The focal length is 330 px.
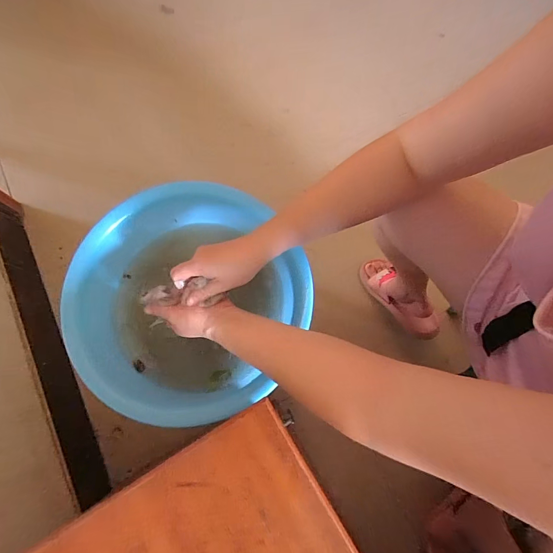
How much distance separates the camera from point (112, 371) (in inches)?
18.63

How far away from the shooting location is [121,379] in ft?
1.545

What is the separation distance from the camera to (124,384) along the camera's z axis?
0.463 metres

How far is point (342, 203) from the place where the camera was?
0.404 m

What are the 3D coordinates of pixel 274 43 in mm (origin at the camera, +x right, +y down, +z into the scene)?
(-7, -884, 1244)

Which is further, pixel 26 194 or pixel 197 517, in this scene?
pixel 26 194

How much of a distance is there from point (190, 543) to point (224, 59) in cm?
151.0

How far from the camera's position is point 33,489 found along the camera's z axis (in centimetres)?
56.2

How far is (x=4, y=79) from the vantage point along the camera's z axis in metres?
0.974

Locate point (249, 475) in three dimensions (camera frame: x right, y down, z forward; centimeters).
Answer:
(-2.4, 18.0, 29.6)

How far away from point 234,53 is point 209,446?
1.425 m

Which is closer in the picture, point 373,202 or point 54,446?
point 373,202

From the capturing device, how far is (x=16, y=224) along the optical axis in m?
0.870

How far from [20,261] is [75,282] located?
48.4 cm

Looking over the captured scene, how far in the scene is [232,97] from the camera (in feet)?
4.442

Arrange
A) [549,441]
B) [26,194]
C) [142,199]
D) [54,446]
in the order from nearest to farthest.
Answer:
[549,441] < [142,199] < [54,446] < [26,194]

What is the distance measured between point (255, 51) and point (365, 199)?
1.154 m

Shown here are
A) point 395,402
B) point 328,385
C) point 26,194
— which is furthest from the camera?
point 26,194

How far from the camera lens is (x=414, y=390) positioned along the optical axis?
0.895 ft

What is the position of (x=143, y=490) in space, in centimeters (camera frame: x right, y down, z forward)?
(-11.8, 19.0, 29.1)

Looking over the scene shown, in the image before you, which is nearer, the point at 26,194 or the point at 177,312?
the point at 177,312

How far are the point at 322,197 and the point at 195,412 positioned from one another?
0.324 metres

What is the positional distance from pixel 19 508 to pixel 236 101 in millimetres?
1430
